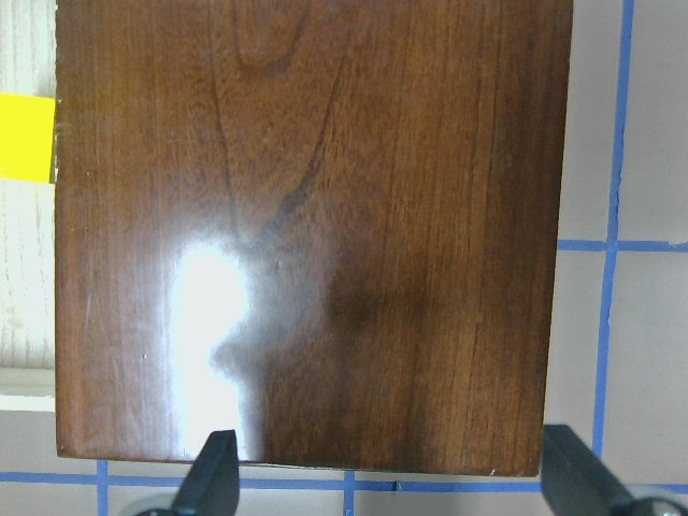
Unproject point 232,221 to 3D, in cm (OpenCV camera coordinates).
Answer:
(-5.4, -1.6, 23.1)

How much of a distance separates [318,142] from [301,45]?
0.141 feet

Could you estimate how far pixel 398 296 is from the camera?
23.4 centimetres

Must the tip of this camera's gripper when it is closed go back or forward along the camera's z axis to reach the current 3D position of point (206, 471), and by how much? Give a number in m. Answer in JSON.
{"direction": "back", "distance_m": 0.038}

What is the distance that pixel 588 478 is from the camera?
117 millimetres

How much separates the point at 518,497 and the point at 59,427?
437 mm

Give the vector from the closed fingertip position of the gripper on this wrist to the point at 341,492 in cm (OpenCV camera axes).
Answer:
(-1.9, 17.6, 33.4)

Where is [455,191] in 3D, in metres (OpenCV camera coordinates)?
(0.049, -0.030, 0.228)

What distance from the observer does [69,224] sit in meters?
0.229

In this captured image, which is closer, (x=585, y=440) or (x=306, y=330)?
(x=306, y=330)

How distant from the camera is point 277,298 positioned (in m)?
0.235

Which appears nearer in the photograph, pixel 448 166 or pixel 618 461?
pixel 448 166

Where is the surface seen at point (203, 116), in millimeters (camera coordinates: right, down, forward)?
(-66, -64, 225)

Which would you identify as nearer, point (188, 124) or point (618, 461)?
point (188, 124)

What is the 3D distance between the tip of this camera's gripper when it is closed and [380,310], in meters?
0.081

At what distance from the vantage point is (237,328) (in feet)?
0.776

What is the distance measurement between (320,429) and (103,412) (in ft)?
0.342

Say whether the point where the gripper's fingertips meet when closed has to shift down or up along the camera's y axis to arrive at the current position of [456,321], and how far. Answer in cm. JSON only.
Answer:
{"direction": "up", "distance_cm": 2.8}

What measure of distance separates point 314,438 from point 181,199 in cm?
13.0

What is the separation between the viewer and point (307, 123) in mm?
226

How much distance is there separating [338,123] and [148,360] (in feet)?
0.469

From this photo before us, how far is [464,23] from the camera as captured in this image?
0.717 ft

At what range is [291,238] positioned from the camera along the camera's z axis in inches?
9.15

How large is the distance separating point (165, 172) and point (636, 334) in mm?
464

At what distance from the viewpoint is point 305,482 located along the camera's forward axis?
0.493 m
